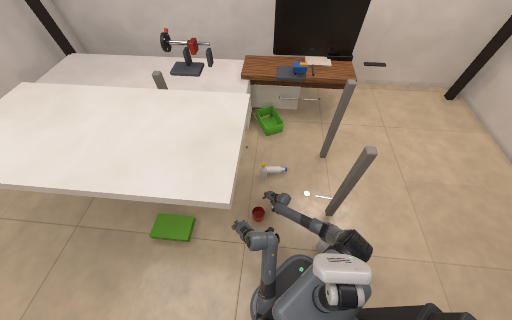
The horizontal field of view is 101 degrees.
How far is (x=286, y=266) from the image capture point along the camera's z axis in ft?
3.59

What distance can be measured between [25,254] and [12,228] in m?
0.27

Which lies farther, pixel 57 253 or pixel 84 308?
pixel 57 253

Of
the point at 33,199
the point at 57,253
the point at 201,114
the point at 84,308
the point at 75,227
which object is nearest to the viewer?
the point at 201,114

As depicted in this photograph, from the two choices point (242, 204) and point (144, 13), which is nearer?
point (242, 204)

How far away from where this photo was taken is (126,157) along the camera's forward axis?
0.86m

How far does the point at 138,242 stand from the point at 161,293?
37.3 centimetres

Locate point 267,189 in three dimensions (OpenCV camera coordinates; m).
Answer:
(0.090, 0.230, 1.642)

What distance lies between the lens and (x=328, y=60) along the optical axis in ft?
6.03

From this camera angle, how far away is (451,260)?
1.33 metres

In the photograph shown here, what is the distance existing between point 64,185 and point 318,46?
1.96 meters

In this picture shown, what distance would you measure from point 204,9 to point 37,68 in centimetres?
167.8

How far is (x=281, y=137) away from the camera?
1.96m

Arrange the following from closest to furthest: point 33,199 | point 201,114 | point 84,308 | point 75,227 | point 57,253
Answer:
1. point 201,114
2. point 84,308
3. point 57,253
4. point 75,227
5. point 33,199

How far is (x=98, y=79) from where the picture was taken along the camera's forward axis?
1.83m

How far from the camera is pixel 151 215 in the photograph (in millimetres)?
1530

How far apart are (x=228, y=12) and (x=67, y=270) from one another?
2386 mm

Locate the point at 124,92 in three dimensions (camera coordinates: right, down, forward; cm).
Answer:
(-70.0, -35.9, 112.0)

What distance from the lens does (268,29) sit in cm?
208.0

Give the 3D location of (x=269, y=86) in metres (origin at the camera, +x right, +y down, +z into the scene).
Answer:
(0.121, -0.658, 1.884)

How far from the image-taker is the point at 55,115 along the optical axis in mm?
1020

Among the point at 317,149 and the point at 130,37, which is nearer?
the point at 317,149

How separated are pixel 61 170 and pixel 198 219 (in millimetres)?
857
